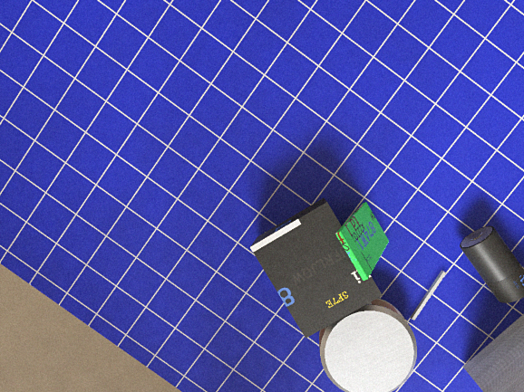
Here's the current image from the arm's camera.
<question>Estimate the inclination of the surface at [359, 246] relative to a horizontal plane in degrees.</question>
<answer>64</answer>
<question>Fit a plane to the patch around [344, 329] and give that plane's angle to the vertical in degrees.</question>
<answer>90</answer>
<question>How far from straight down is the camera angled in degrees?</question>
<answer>6</answer>
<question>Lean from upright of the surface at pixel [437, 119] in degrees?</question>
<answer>90</answer>
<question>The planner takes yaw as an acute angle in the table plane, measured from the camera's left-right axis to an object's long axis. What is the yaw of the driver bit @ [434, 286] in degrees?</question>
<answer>59</answer>
